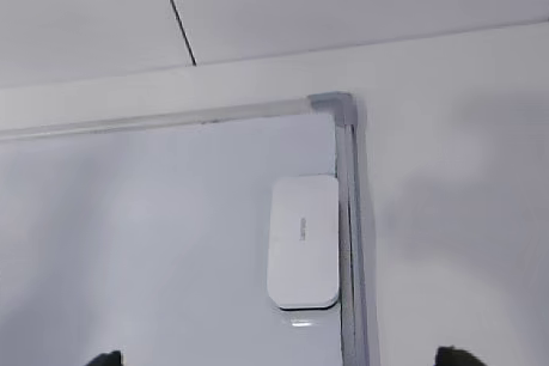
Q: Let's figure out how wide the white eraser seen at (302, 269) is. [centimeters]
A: approximately 5.9cm
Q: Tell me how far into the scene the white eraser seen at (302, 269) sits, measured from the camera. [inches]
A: approximately 19.2in
